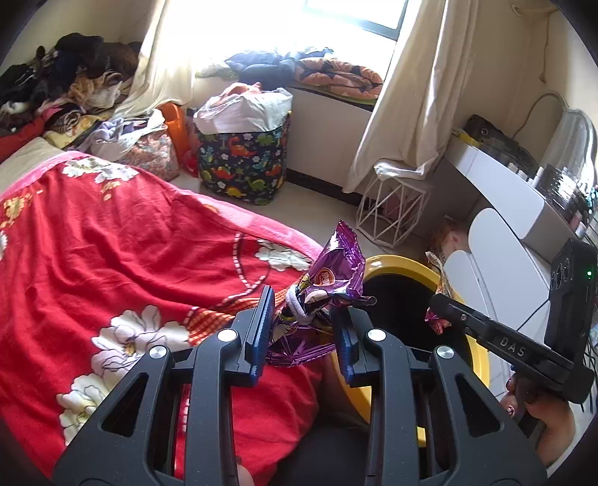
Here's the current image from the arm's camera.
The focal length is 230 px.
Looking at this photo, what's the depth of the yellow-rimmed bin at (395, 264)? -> 12.6 in
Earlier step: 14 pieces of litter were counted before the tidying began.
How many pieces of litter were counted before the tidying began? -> 14 pieces of litter were counted before the tidying began.
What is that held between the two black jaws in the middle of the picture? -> It is a crumpled, shiny purple wrapper.
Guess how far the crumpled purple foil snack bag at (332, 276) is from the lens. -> 4.0 in
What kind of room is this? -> A cluttered bedroom
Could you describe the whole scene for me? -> A gripper holds something shiny and crumpled beside a bed with red flowered bedding, while a second gripper reaches in from the right. Piles of clothes and full storage bags sit near a bright window with pale curtains. A white vanity with a mirror stands on the right.
